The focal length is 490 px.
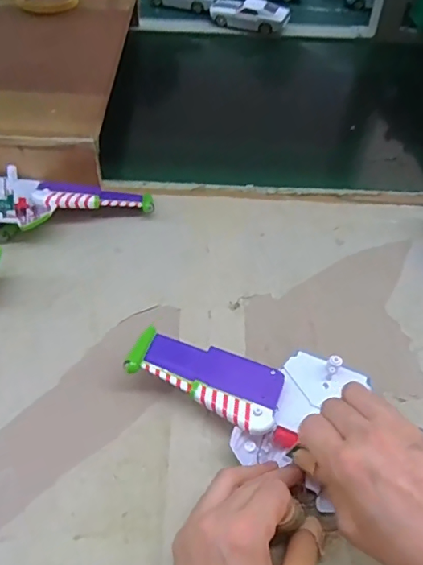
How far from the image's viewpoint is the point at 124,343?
426 millimetres

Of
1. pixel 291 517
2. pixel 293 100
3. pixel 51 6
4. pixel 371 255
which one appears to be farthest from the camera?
pixel 293 100

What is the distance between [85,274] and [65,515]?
0.220 meters

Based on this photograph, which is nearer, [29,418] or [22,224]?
[29,418]

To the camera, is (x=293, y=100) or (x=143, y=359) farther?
(x=293, y=100)

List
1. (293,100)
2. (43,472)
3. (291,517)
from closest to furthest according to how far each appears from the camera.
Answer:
(291,517) → (43,472) → (293,100)

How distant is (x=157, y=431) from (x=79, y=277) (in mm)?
176

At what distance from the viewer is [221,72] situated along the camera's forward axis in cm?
85.9

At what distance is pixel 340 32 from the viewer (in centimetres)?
87.3

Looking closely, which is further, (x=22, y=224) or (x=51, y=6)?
(x=51, y=6)

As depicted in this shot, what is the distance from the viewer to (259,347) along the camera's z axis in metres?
0.439

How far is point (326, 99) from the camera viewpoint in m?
0.893

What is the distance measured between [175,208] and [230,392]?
0.239 m

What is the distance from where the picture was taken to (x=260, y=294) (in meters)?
0.474

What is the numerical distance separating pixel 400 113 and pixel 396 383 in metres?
0.707

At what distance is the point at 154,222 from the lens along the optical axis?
20.35 inches

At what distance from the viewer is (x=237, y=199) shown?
559 mm

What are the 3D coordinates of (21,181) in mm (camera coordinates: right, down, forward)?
(-211, -111, 550)

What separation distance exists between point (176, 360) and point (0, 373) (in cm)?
15.1

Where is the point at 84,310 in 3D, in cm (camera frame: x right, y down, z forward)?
(-11.6, 2.5, 45.0)

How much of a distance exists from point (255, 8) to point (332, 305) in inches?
23.85

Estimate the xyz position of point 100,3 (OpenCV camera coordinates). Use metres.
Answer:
(-0.166, -0.416, 0.754)

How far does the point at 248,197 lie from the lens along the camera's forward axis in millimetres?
564
